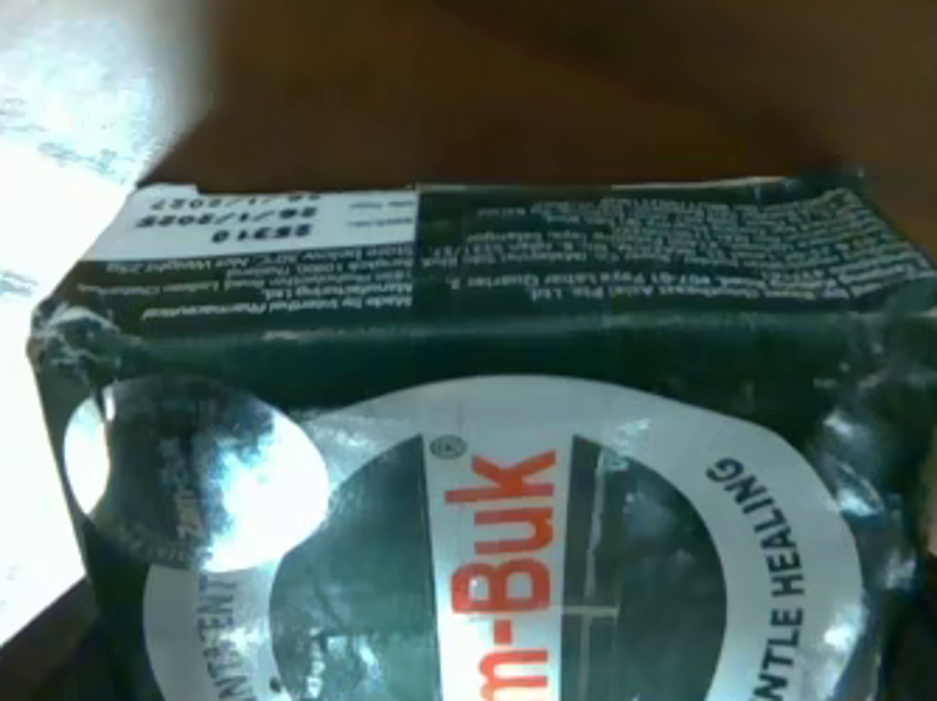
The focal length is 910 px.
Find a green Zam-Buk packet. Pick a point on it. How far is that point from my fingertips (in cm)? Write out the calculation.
Where the fingertips would meet: at (467, 585), depth ≈ 9.5 cm
Green Zam-Buk packet: at (497, 436), depth ≈ 6.1 cm
Ahead = object depth - fingertip depth = 6.1 - 9.5 = -3.4 cm
Right of the fingertips ≈ 0.2 cm
Down from the fingertips ≈ -2.2 cm
Distance = sqrt(ahead^2 + right^2 + down^2) = sqrt((-3.4)^2 + 0.2^2 + (-2.2)^2) = 4.1 cm
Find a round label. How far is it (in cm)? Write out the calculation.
Location: (568, 590)
Edges: (152, 567), (857, 567)
Apparent size = 857 - 152 = 705 px
Real size ≈ 5.1 cm
Depth = focal length * real size / apparent size = 910 * 5.1 / 705 = 6.6 cm
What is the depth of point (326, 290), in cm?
6.3
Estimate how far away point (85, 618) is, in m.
0.071
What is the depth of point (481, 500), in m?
0.063
